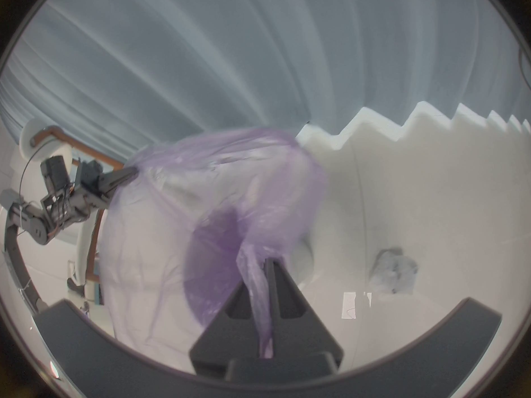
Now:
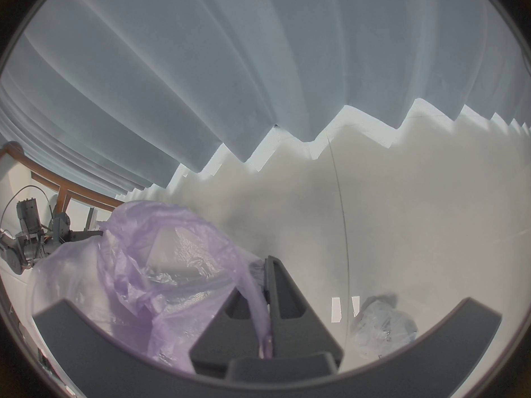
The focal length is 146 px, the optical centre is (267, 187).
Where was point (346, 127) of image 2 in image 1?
[363, 124]
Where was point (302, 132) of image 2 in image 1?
[329, 127]
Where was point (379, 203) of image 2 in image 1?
[386, 180]
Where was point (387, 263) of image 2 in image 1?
[393, 223]
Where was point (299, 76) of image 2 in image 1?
[332, 89]
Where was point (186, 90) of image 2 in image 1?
[252, 93]
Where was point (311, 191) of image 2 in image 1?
[337, 172]
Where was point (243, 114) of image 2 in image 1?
[287, 113]
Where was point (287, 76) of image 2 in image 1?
[323, 88]
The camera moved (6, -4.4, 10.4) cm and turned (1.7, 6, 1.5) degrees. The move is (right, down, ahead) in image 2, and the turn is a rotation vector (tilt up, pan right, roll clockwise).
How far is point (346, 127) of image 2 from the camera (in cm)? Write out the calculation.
Match in image 1: (363, 124)
Lens distortion: too large to triangulate
Depth by eye ≈ 30.3 cm
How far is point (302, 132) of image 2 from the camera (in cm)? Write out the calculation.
Match in image 1: (329, 127)
Lens distortion: too large to triangulate
Depth by eye ≈ 31.3 cm
